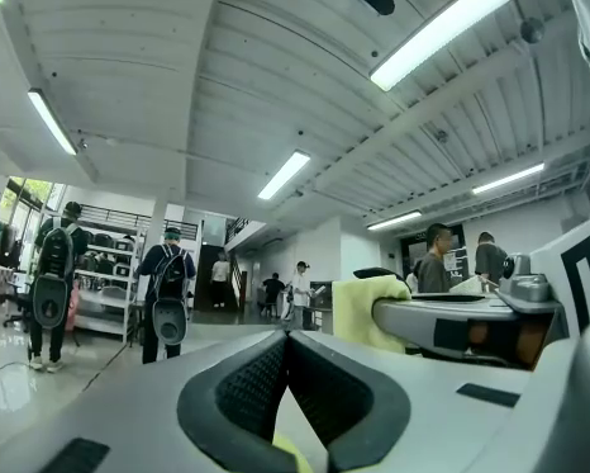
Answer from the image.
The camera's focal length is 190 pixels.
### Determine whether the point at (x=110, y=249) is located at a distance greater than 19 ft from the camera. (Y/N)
N

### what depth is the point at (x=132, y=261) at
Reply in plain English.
The depth is 8.3 ft.

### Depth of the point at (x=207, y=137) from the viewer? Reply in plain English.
I'd estimate 7.6 ft.

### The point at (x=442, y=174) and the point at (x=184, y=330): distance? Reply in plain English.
14.5 ft

